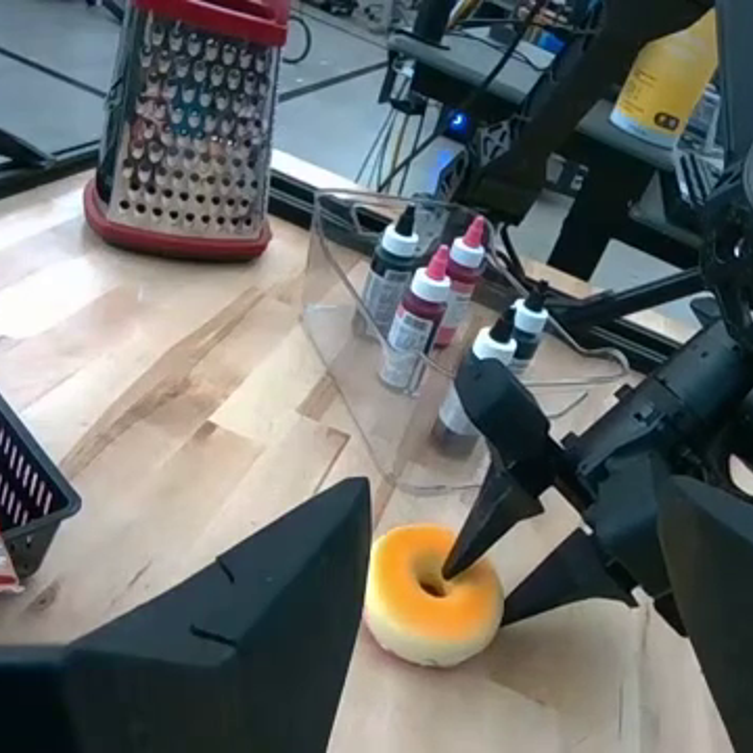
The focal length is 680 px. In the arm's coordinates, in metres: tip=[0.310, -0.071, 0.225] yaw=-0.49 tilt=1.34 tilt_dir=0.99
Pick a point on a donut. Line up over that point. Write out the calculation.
Donut: pixel (434, 615)
Where the gripper would land: below the image
Gap right in the image ≈ 0.054 m
Gap up in the image ≈ 0.142 m
Image right, in the arm's axes = (cos(yaw), sin(yaw)) = (cos(-0.49), sin(-0.49)) = (0.882, -0.471)
Image up, in the arm's axes = (-sin(yaw), cos(yaw)) = (0.471, 0.882)
Move = gap right × image right + gap up × image up = 0.054 × (0.882, -0.471) + 0.142 × (0.471, 0.882) = (0.115, 0.100) m
Goal = tip + move = (0.310, -0.071) + (0.115, 0.100) = (0.425, 0.029) m
Length of the move = √(0.115² + 0.100²) = 0.152 m
Lined up to begin with (within 0.02 m)? 0.152 ≥ 0.02, so no
